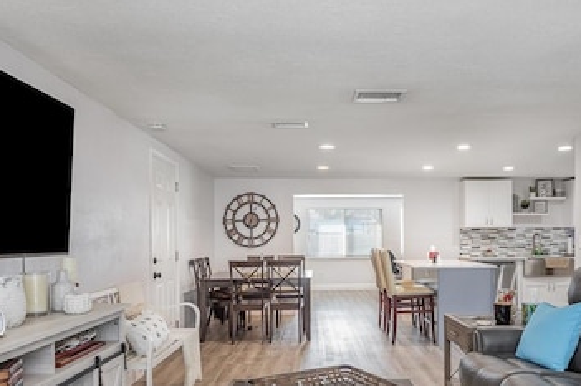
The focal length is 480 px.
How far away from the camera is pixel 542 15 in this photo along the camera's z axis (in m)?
2.27

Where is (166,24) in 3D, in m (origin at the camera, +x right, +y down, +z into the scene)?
(-0.58, -0.79, 2.46)

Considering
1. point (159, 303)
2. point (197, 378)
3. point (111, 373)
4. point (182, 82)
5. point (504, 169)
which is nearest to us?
point (111, 373)

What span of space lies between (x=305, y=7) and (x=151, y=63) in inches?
45.7

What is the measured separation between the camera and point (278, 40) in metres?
2.62

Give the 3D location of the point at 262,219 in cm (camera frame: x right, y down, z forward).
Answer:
(-51, 53, 914)

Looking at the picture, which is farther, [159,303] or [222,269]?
[222,269]

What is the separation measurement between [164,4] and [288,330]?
15.9 ft

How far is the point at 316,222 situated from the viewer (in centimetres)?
1043

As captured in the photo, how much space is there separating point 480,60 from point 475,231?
22.4 feet

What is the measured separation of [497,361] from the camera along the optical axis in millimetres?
2765

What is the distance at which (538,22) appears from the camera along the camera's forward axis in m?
2.34

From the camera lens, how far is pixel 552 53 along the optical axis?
273 centimetres

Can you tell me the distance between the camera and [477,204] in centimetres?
873

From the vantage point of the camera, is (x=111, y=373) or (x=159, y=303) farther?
(x=159, y=303)

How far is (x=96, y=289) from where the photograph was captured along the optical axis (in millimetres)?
3703

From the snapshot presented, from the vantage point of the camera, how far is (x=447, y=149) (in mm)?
5936

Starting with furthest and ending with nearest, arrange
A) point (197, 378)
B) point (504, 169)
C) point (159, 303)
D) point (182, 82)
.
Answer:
point (504, 169) > point (159, 303) > point (197, 378) > point (182, 82)

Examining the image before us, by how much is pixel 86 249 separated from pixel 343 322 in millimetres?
4003

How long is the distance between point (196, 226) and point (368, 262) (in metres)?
4.12

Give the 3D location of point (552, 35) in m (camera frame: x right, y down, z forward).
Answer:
(1.34, -0.80, 2.49)

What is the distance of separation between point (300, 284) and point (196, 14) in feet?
12.8

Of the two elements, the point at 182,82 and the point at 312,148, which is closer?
the point at 182,82
